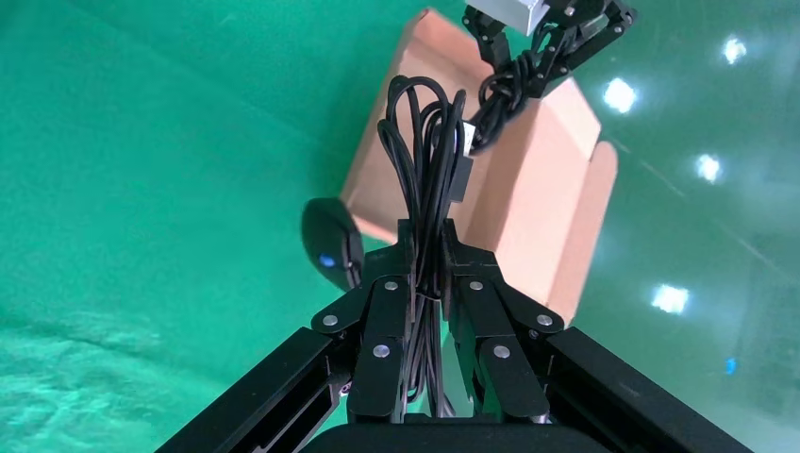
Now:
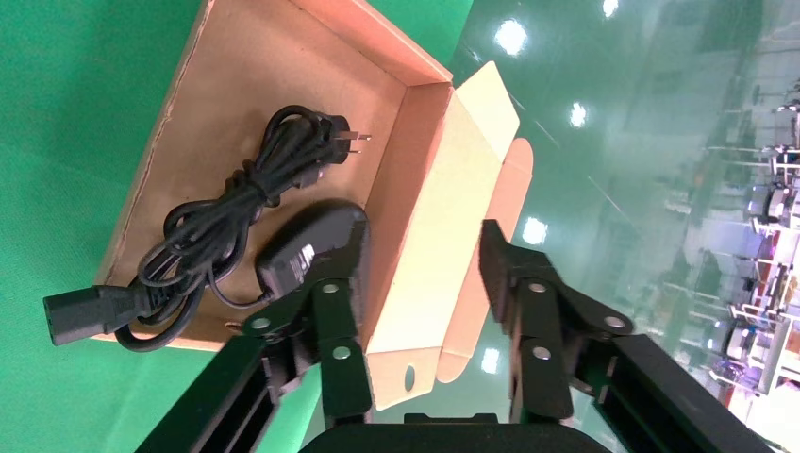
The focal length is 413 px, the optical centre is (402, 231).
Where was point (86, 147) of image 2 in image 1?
[341, 121]
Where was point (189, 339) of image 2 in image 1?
[386, 230]
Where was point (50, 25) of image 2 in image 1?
[332, 63]
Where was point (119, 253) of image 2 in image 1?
[351, 180]
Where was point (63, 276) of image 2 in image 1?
[326, 189]
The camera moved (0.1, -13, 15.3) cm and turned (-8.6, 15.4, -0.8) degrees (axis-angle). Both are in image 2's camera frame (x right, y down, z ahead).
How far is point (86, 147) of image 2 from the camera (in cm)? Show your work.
In image 1: (341, 121)
Lens distortion: small
Corrected for the turn = (341, 121) rotated by (8.6, -15.4, 0.8) degrees = (215, 37)
Shift in x = 215 - 86 = 129 px
Pixels from centre = 215 - 402 = -187 px
Depth = (focal length * move right - pixels from centre * move ahead) / shift = (413 * 0.1 - (-187) * 15.3) / 129 = (41.3 - (-2861.1)) / 129 = 2902.4 / 129 = 22.5 cm
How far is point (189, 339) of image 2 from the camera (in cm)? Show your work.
In image 1: (386, 230)
Lens distortion: small
Corrected for the turn = (386, 230) rotated by (8.6, -15.4, 0.8) degrees = (270, 164)
Shift in y = 164 - 339 = -175 px
Pixels from centre = 164 - 231 = -67 px
Depth = (focal length * move down - pixels from centre * move ahead) / shift = (413 * (-13) - (-67) * 15.3) / (-175) = (-5369 - (-1025.1)) / (-175) = -4343.9 / (-175) = 24.8 cm
